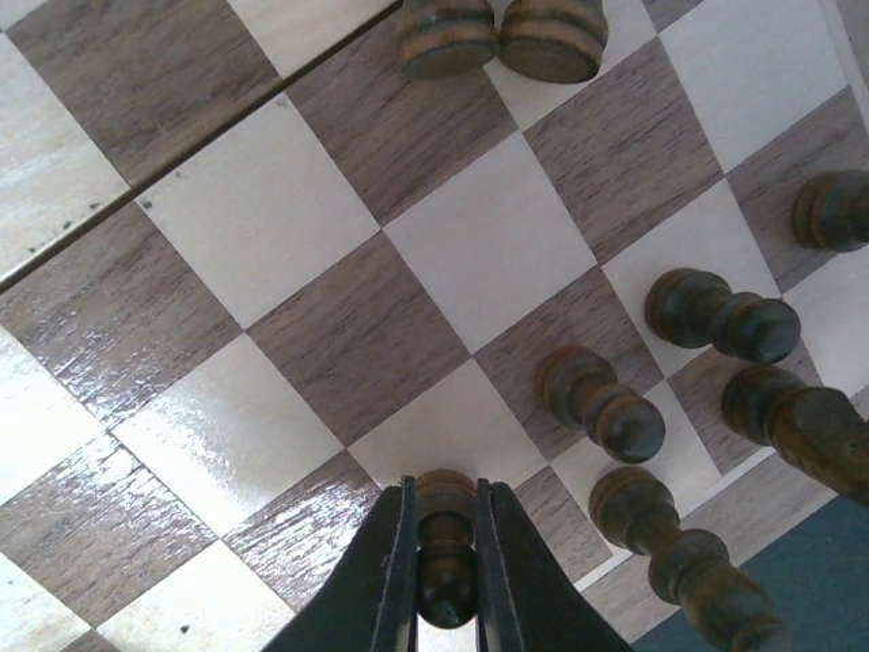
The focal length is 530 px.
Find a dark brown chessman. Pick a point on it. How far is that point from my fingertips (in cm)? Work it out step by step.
Where the fingertips would meet: at (444, 512), depth ≈ 9.6 cm
Dark brown chessman: at (693, 576), depth ≈ 8.7 cm
Forward = object depth - fingertip depth = 8.7 - 9.6 = -0.9 cm
Right of the fingertips ≈ 4.1 cm
Down from the fingertips ≈ 0.8 cm
Straight-line distance = √(forward² + right² + down²) = √((-0.9)² + 4.1² + 0.8²) = 4.3 cm
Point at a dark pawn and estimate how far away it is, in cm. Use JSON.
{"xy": [580, 390], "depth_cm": 9.4}
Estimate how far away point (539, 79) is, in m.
0.091
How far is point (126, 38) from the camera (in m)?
0.082
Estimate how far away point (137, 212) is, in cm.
8.8
